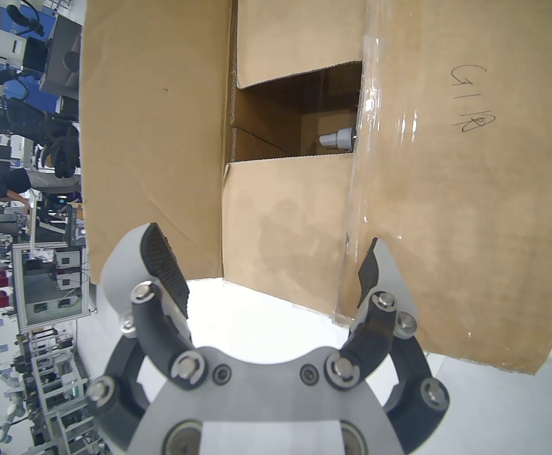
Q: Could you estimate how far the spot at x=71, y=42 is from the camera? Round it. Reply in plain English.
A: It's roughly 2.2 meters from the lens.
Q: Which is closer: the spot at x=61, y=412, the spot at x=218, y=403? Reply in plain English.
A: It's the spot at x=218, y=403.
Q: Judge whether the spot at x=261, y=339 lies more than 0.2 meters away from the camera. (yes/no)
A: Yes
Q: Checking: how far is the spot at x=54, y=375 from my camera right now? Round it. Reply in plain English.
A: Roughly 3.5 meters from the viewpoint.
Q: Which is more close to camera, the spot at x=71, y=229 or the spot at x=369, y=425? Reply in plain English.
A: The spot at x=369, y=425, by the look of it.
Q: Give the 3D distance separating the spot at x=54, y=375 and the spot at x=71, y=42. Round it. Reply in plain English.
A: Somewhere around 5.6 meters.
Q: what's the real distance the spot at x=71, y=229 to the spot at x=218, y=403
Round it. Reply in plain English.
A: They're about 3.1 meters apart.
